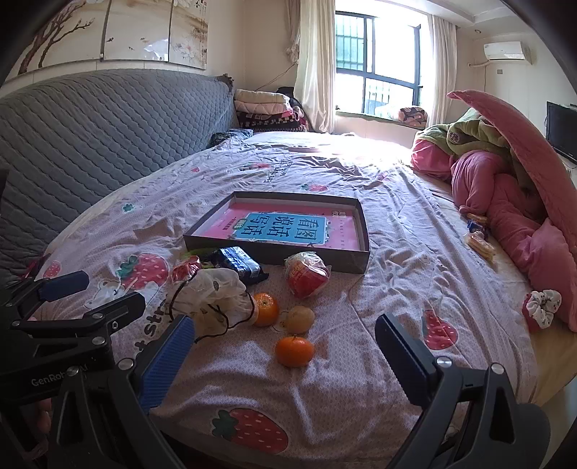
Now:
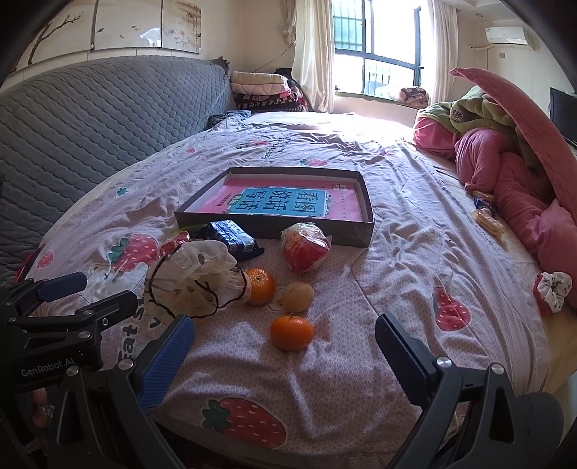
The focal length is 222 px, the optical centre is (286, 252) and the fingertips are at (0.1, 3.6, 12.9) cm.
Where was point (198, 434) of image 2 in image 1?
[204, 441]
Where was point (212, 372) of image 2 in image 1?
[222, 385]
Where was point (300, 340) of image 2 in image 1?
[301, 358]
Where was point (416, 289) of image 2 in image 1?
[407, 312]
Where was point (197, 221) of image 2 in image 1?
[205, 245]
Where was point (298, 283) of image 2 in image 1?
[300, 307]
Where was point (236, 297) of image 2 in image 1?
[244, 319]
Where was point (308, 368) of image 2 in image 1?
[308, 382]
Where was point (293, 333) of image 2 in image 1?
[296, 352]
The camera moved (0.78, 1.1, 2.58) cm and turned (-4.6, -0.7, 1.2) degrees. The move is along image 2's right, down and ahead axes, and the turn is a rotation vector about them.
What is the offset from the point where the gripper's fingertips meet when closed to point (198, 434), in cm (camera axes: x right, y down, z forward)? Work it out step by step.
In image 1: (204, 441)
Lens distortion: too large to triangulate
Estimated depth ≈ 13.3 cm
Right of the camera ≈ -7.6 cm
Down from the camera ≈ 15.8 cm
From the fingertips = (right, down, depth) - fingertips = (-7.6, 15.8, 13.3) - (0.1, 3.6, 12.9) = (-7.7, 12.2, 0.4) cm
Between the fingers? no
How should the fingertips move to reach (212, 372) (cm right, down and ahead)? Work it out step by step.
In image 1: (222, 385)
Lens distortion: noticeable, but triangulation still works here
Corrected for the turn = (222, 385) rotated by (4.6, 0.7, -1.2) degrees = (230, 363)
Shift in x = 230 - 212 = 18 px
Pixels from centre = 230 - 286 = -56 px
Depth = (focal length * move right - pixels from centre * move ahead) / shift = (222 * 0.78 - (-56) * 2.58) / 18 = (173.16 - (-144.48)) / 18 = 317.64 / 18 = 17.6 cm
Right of the camera ≈ -6.9 cm
Down from the camera ≈ 11.1 cm
From the fingertips = (right, down, depth) - fingertips = (-6.9, 11.1, 17.6) - (0.1, 3.6, 12.9) = (-7.0, 7.5, 4.7) cm
Between the fingers? no
